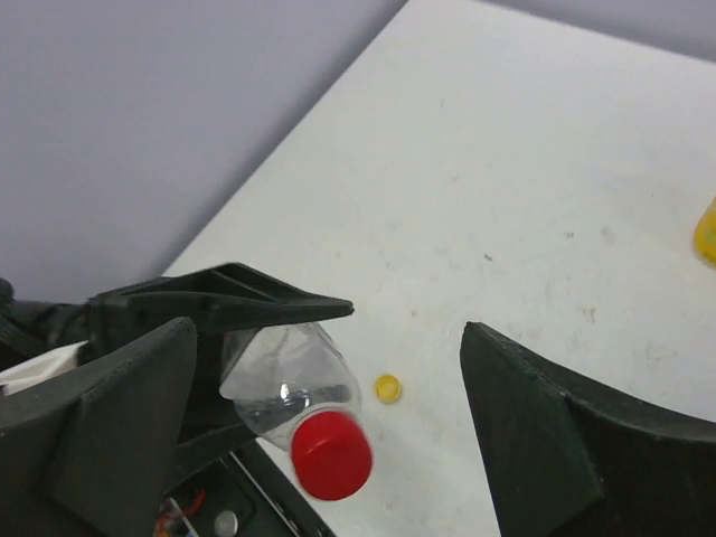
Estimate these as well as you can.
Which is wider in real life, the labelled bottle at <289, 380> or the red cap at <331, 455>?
labelled bottle

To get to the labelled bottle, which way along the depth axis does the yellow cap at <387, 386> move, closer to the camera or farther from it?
closer

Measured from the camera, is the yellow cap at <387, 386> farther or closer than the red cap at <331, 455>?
farther

